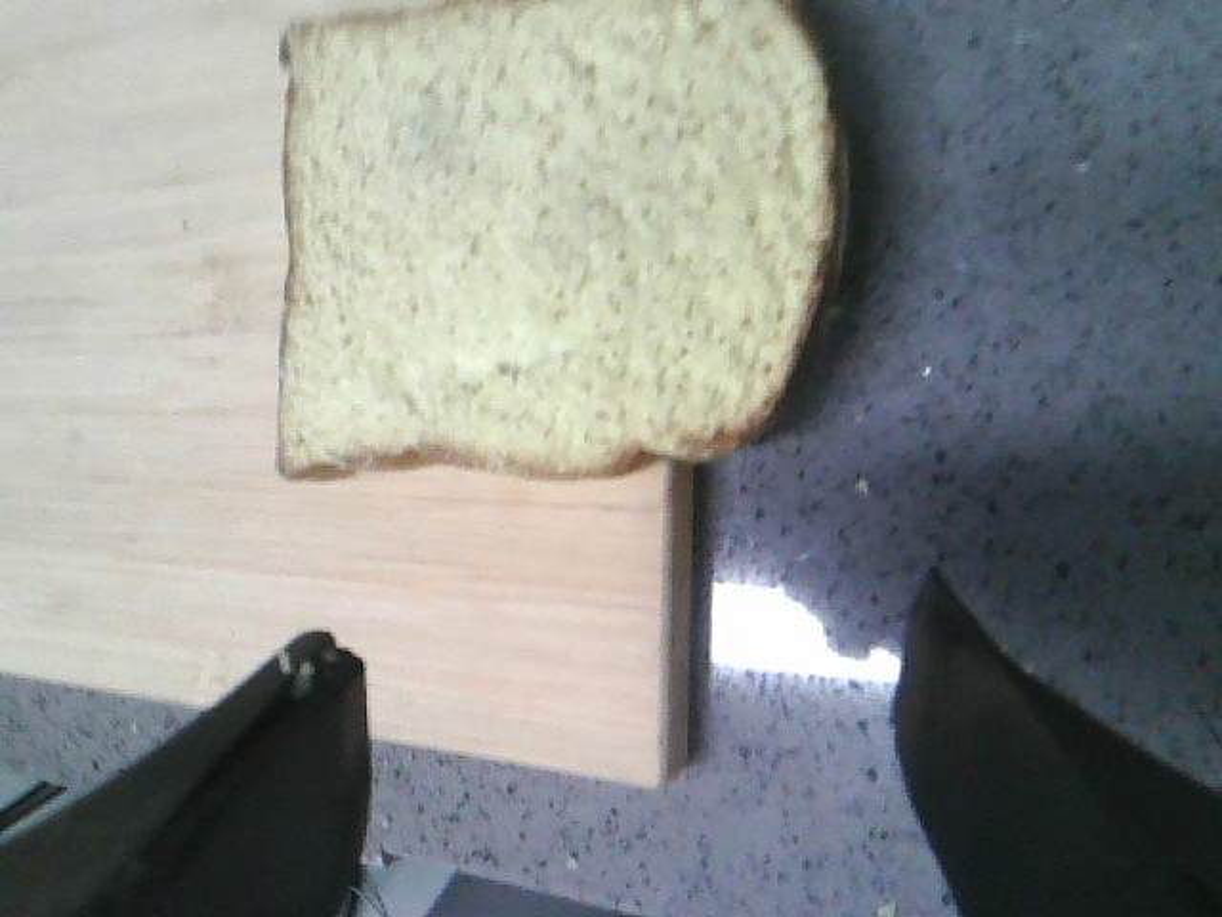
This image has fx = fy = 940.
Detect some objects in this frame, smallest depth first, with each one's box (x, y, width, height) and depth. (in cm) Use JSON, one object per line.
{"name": "bread slice", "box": [279, 0, 555, 476], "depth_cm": 21.7}
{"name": "wooden cutting board", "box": [0, 0, 691, 785], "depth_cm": 28.8}

